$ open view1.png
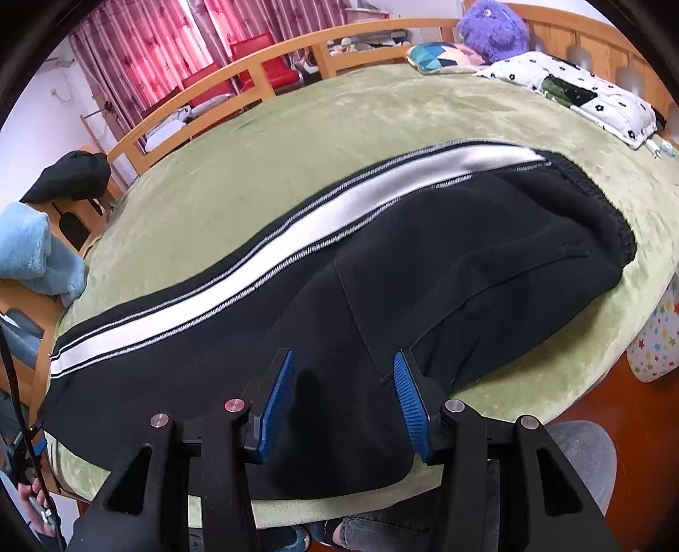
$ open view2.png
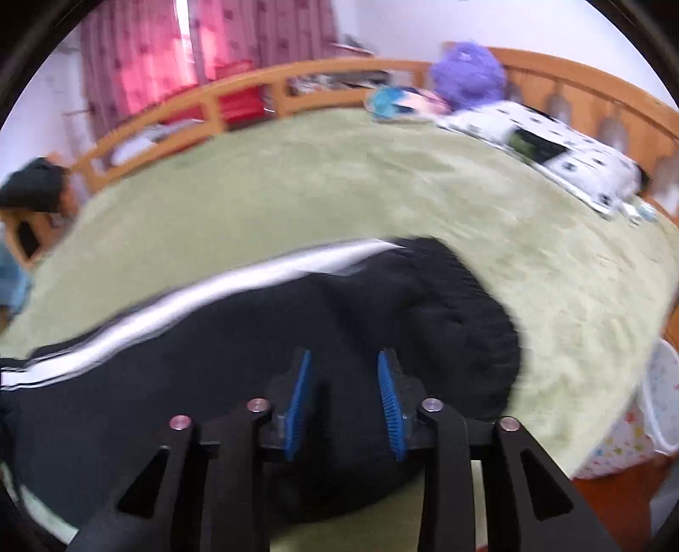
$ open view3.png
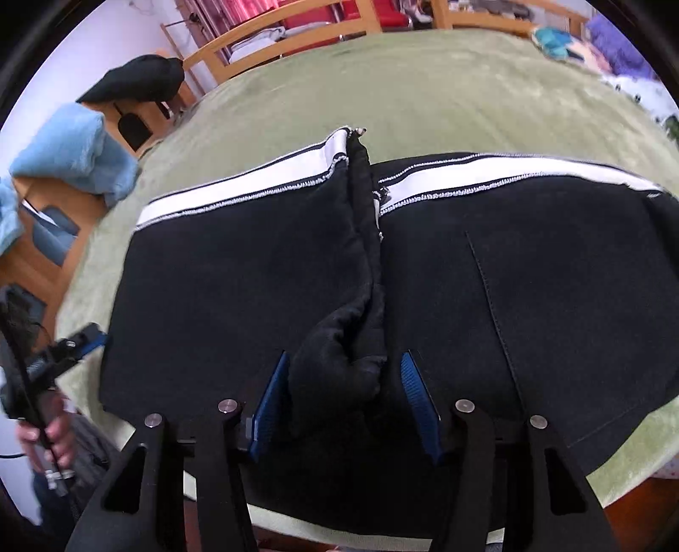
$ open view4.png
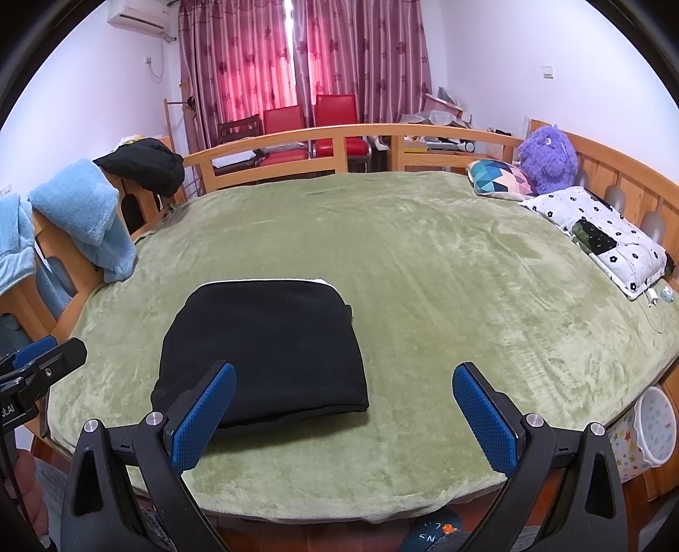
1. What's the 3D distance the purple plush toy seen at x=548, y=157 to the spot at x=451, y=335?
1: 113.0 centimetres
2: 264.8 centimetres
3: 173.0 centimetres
1
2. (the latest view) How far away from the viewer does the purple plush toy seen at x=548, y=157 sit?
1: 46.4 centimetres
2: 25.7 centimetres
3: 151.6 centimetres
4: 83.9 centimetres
4
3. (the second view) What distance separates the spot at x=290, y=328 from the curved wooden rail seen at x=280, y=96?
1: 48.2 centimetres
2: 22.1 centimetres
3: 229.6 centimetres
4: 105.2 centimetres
4
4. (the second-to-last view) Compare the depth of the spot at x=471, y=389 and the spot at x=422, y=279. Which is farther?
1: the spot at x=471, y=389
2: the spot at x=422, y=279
2
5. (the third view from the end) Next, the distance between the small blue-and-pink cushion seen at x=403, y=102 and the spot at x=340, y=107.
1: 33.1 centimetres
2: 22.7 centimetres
1
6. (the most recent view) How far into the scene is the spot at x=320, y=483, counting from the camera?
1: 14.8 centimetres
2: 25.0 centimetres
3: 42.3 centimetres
2
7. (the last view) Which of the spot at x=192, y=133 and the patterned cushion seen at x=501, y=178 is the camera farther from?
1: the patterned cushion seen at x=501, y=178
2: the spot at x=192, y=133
2
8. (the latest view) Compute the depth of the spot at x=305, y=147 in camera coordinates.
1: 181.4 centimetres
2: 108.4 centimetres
1
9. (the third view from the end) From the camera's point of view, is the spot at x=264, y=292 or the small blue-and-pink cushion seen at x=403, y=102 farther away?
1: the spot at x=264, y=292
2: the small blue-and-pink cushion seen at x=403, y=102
2
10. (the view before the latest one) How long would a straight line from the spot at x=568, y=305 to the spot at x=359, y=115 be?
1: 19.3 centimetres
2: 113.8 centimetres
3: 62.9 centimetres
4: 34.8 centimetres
4
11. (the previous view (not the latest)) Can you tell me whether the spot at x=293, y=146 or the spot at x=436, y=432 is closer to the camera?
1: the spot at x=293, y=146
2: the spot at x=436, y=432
2
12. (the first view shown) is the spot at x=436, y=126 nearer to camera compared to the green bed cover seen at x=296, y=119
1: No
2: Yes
2
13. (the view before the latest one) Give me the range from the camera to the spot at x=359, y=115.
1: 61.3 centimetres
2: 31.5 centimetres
2
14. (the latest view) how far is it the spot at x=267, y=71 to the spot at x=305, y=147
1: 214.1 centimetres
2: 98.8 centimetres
2
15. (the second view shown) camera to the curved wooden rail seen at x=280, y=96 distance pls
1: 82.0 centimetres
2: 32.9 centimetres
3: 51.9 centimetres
1
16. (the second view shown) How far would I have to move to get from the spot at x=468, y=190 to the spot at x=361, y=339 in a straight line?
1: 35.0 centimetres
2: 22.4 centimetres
1
